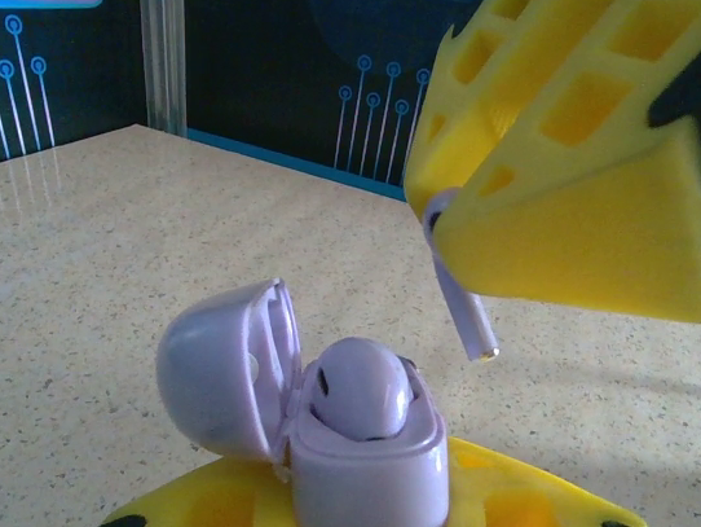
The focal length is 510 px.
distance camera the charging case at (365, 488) roughly 2.1 in
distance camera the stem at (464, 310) roughly 3.5 in
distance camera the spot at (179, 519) roughly 2.4 in
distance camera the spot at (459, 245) roughly 3.0 in
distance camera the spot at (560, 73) roughly 2.8 in
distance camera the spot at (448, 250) roughly 3.1 in
